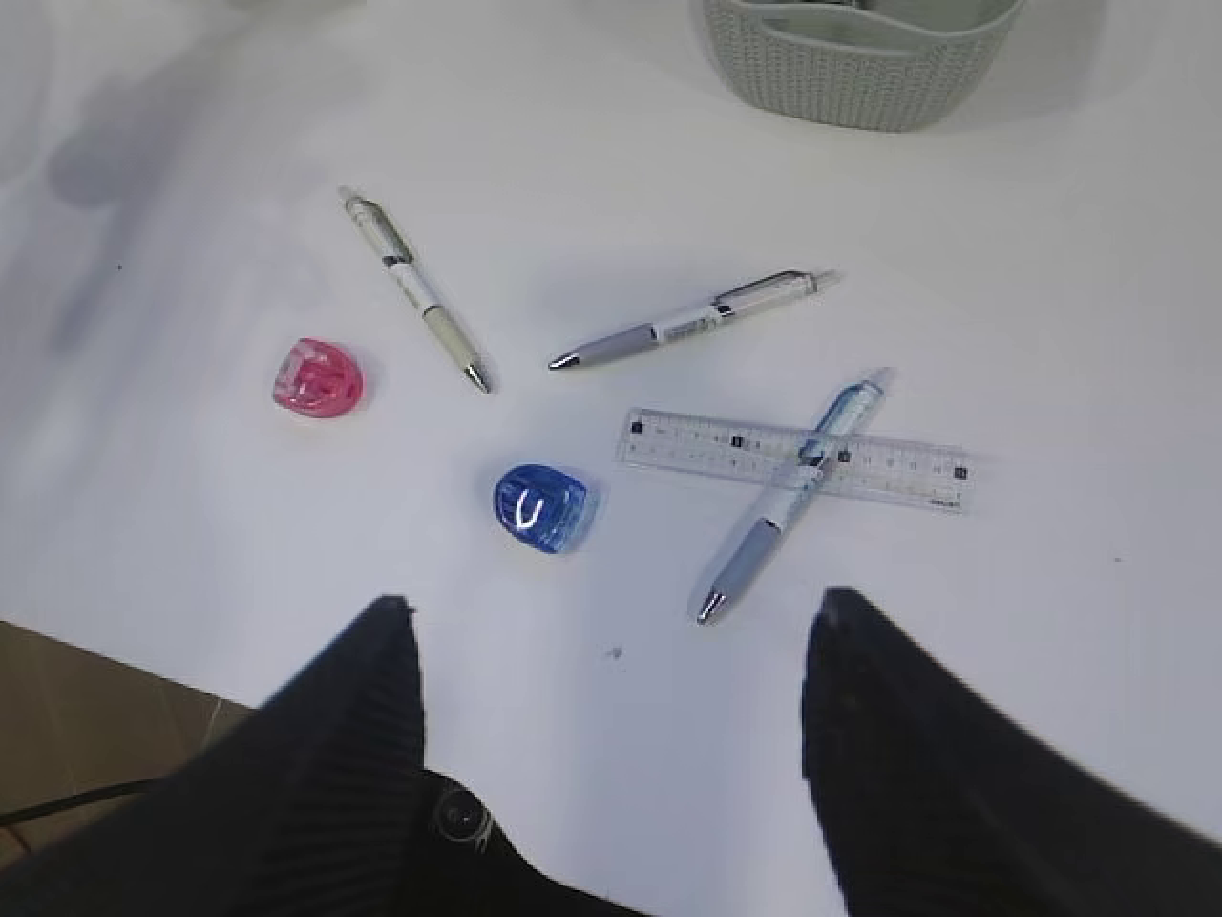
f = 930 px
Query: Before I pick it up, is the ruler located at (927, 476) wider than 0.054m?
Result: No.
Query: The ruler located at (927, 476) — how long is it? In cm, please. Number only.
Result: 16
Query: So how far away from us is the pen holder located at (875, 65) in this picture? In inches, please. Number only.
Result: 17
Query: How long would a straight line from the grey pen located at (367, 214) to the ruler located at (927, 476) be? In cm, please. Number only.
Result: 32
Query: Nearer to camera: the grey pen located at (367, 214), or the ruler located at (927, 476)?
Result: ruler
